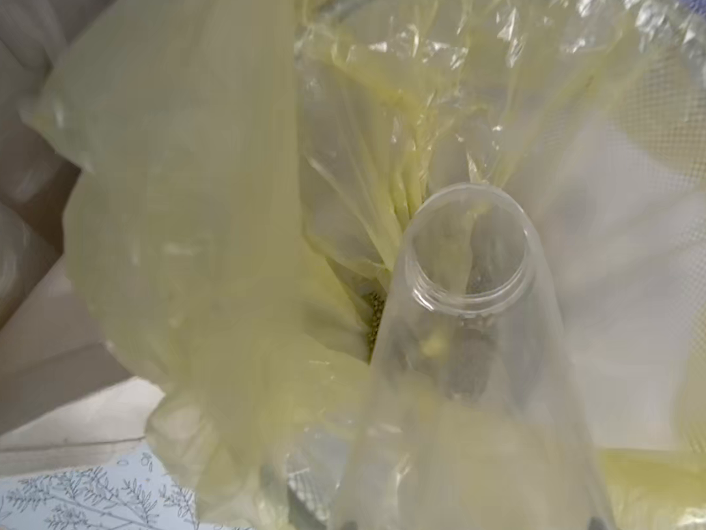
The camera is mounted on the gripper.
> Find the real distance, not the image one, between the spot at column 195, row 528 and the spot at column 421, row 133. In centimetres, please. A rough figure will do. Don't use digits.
Thirty-five centimetres
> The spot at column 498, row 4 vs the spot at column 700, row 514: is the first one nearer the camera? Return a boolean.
False
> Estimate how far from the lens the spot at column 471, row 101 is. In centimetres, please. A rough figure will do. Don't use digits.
Twenty-two centimetres
